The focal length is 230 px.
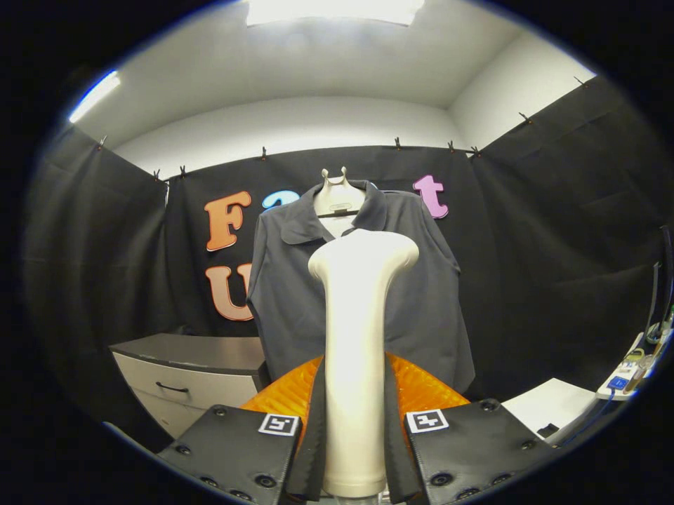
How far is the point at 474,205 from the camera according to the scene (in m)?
1.205

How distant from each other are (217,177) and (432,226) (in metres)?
1.271

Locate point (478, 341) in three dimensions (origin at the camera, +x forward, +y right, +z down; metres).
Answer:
(1.024, 0.788, 0.570)

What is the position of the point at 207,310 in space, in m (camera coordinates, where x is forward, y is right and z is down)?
(1.052, -0.696, 0.342)

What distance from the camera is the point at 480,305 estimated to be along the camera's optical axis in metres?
1.077

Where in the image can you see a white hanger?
[338,196]

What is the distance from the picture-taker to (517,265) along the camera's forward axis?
989mm

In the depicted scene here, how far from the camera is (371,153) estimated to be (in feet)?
4.176

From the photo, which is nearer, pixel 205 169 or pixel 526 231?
pixel 526 231

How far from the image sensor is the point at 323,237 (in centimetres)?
47.5

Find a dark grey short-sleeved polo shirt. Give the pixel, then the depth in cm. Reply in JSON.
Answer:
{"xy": [421, 301], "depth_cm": 44.8}

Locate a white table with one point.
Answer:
(549,407)

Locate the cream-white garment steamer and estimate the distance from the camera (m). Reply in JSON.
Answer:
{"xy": [357, 336], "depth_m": 0.116}

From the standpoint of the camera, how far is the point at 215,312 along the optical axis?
3.450ft

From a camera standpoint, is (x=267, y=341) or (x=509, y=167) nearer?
(x=267, y=341)

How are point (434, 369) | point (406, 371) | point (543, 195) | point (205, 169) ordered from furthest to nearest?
point (205, 169) → point (543, 195) → point (434, 369) → point (406, 371)

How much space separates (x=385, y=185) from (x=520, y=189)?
813 millimetres

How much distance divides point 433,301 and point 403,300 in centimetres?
6.6

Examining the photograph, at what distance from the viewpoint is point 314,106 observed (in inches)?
67.21

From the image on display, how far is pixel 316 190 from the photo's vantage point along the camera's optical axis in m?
0.546

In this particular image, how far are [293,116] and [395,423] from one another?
2.159 metres

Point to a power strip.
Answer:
[628,371]
